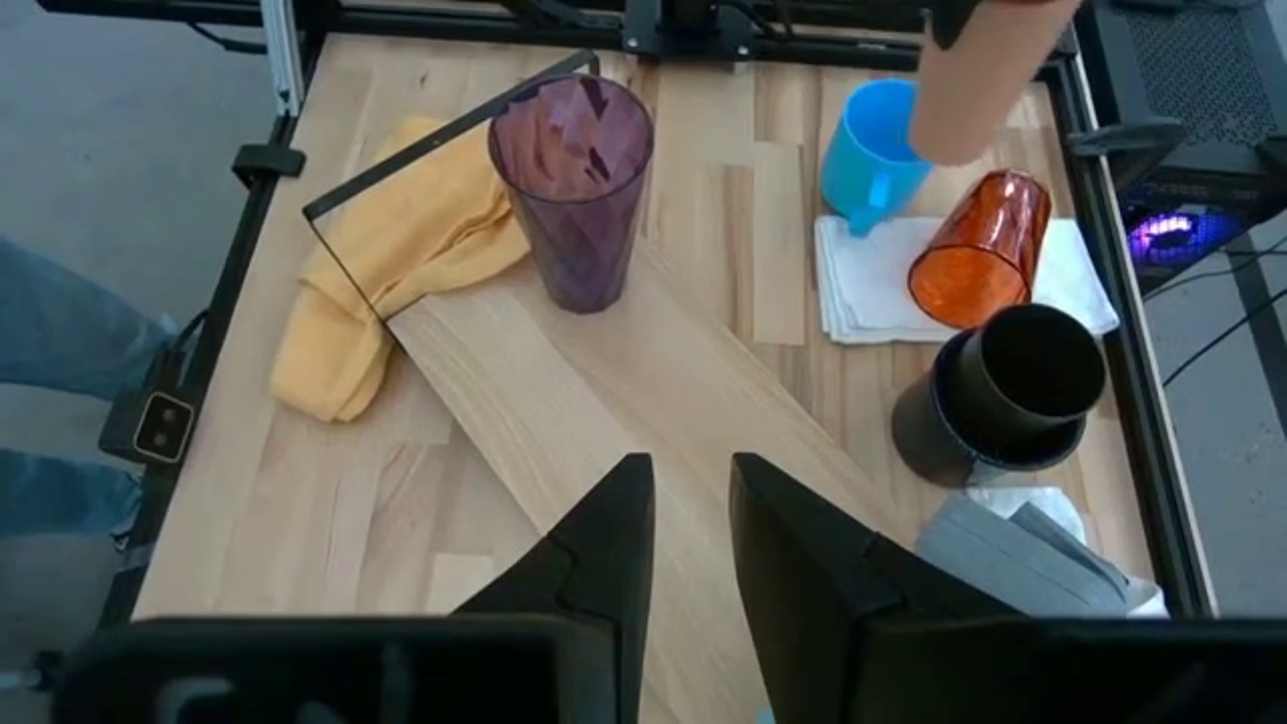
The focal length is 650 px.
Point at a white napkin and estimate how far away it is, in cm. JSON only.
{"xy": [873, 314], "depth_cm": 53.7}
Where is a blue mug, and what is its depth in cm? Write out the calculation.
Pixel: (873, 167)
Edge pixels: (859, 88), (883, 218)
Apparent size = sqrt((883 - 859)^2 + (218 - 88)^2) = 132 px
Actual size ≈ 10.7 cm
Distance from the camera = focal length * actual size / apparent size = 650 * 10.7 / 132 = 52.7 cm
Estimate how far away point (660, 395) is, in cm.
47.3
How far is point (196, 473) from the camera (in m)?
0.480
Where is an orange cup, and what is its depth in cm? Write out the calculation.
Pixel: (972, 274)
Edge pixels: (942, 322), (1040, 187)
Apparent size = sqrt((1040 - 942)^2 + (322 - 187)^2) = 167 px
Actual size ≈ 12.8 cm
Distance from the camera = focal length * actual size / apparent size = 650 * 12.8 / 167 = 49.8 cm
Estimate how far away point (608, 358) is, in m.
0.481
